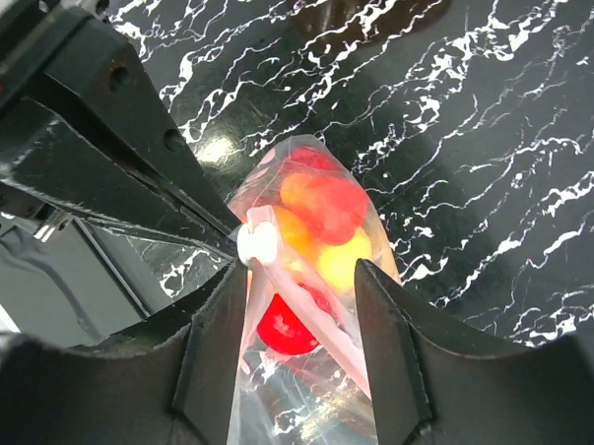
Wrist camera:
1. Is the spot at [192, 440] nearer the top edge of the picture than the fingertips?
no
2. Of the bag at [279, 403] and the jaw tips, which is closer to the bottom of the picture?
the bag at [279, 403]
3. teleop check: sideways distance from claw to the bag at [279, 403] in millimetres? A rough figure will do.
left by 28mm
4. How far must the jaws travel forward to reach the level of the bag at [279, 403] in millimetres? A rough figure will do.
39mm
